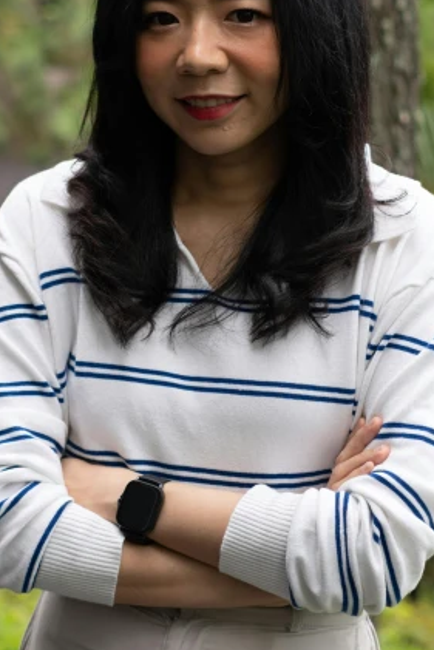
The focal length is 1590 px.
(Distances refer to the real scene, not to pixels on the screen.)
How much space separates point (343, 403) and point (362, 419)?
0.03 meters

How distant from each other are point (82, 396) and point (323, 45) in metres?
0.48

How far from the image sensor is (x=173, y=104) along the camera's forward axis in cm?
183

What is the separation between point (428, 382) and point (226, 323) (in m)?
0.24

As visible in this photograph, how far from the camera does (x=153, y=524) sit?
68.6 inches

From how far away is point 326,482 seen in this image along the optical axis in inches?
71.3

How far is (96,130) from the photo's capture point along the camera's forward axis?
76.8 inches

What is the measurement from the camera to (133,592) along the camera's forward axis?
1.76 metres

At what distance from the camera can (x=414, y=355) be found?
5.76ft

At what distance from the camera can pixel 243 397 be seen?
177 centimetres

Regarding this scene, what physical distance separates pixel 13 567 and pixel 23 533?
4 centimetres

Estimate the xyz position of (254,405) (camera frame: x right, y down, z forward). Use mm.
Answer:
(41, 89, 1765)

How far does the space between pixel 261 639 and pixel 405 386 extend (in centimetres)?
33

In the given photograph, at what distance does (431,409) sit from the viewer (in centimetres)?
174

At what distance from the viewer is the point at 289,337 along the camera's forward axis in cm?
178

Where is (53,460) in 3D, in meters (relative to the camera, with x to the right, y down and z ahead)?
(-0.19, 0.15, 1.81)

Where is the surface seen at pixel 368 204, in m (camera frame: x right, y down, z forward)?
(0.17, -0.14, 1.83)

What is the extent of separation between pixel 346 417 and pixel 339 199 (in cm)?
25
